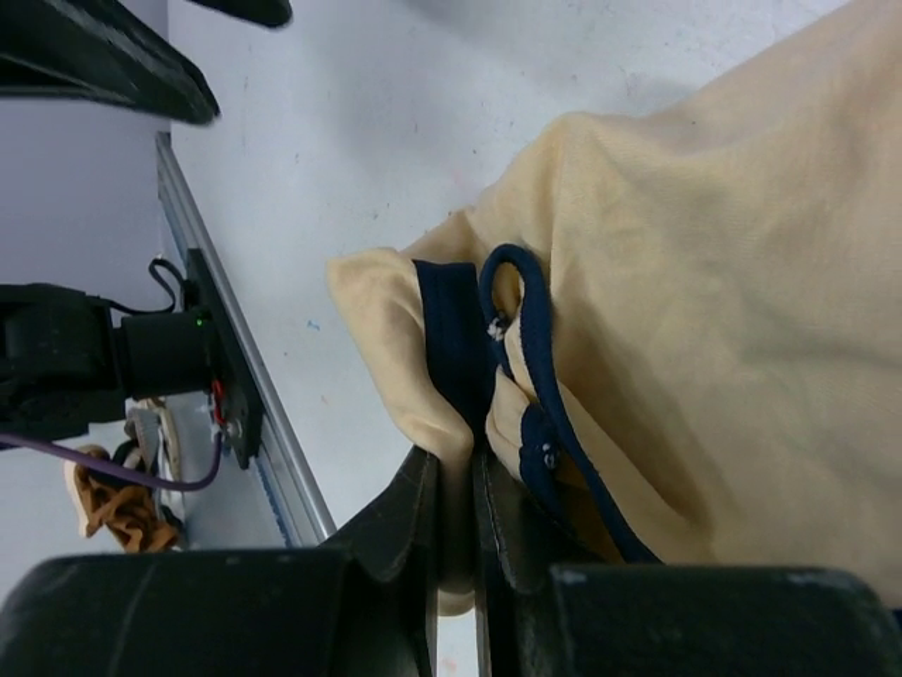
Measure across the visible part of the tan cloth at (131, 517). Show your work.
Real size ≈ 11.7 cm
Endpoints: (81, 501), (176, 532)
Apparent size = sqrt((176 - 81)^2 + (532 - 501)^2) = 100 px
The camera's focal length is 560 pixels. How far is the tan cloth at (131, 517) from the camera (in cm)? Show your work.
Distance = focal length * real size / apparent size = 560 * 11.7 / 100 = 65.5 cm
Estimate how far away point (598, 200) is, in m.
0.10
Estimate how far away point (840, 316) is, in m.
0.07
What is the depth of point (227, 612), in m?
0.03
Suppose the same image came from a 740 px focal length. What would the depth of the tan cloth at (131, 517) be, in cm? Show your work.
Distance = focal length * real size / apparent size = 740 * 11.7 / 100 = 86.6 cm
